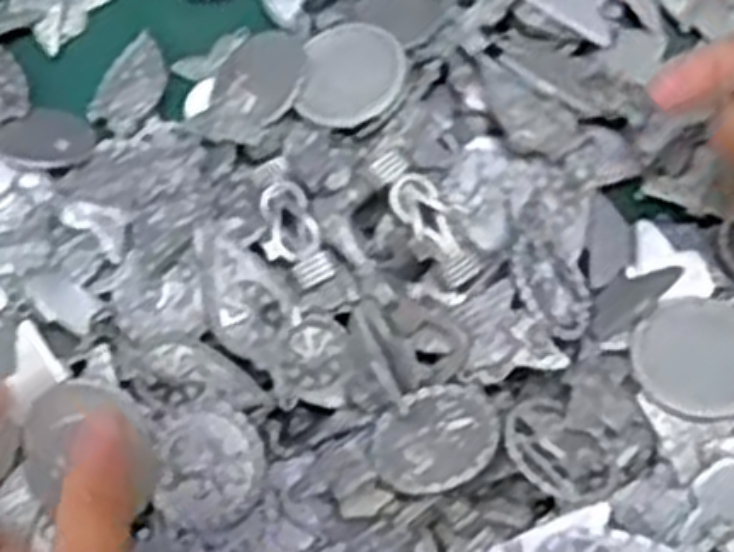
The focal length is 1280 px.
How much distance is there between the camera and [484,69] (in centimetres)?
43.6

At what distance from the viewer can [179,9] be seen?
1.546 feet

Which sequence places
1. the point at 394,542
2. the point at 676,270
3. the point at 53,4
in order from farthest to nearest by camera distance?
the point at 53,4 > the point at 676,270 > the point at 394,542

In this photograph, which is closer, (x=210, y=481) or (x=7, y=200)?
(x=210, y=481)

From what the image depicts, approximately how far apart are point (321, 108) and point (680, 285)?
0.420 ft

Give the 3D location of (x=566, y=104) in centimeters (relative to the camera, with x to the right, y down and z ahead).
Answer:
(6.7, -5.8, 43.5)

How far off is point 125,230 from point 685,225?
0.183 metres

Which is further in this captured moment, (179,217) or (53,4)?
(53,4)

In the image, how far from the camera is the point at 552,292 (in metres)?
0.397

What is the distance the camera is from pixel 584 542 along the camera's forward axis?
0.378 m

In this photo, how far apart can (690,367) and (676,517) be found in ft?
0.147

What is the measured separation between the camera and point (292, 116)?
42.7 cm

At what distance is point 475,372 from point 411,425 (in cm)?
2.6

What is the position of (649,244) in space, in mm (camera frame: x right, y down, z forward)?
(91, -10, 423)

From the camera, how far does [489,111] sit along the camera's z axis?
43.3cm

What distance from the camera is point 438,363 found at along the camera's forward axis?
0.389m

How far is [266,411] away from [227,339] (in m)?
0.028

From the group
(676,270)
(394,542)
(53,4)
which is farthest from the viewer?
(53,4)

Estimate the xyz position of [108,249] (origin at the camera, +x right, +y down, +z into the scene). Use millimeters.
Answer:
(-83, -8, 405)

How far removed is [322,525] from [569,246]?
0.391 feet

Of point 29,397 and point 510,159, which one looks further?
point 510,159

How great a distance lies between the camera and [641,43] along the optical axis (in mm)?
464

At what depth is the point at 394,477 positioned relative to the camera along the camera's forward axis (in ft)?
1.217
